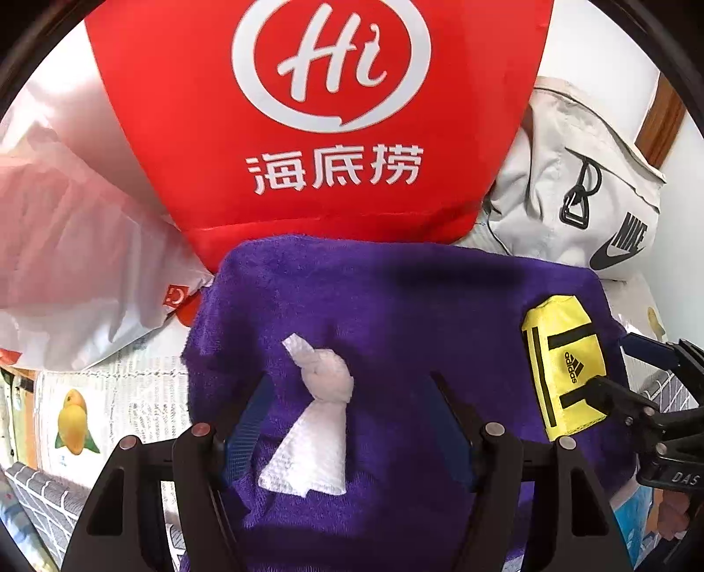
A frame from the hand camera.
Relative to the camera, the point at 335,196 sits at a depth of 153 millimeters.
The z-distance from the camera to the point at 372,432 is 151 millimeters.
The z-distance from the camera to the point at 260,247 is 173 millimeters.
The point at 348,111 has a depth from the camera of 104 millimeters.
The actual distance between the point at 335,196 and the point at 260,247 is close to 61 millimeters.
